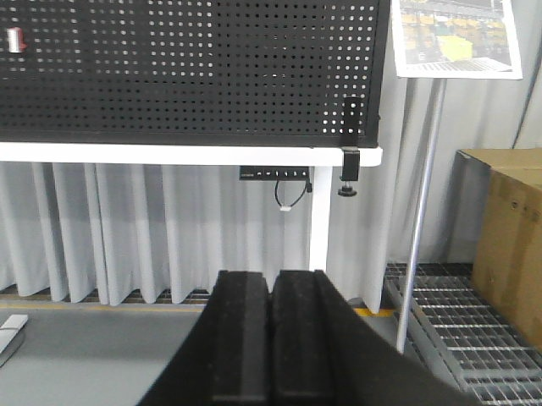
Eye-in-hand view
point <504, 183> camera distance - 1.36 m
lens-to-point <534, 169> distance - 1.39 m
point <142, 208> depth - 1.57 m
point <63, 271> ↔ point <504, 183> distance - 1.64 m
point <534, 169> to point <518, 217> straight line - 0.23 m
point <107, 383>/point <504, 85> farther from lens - Point <504, 85>
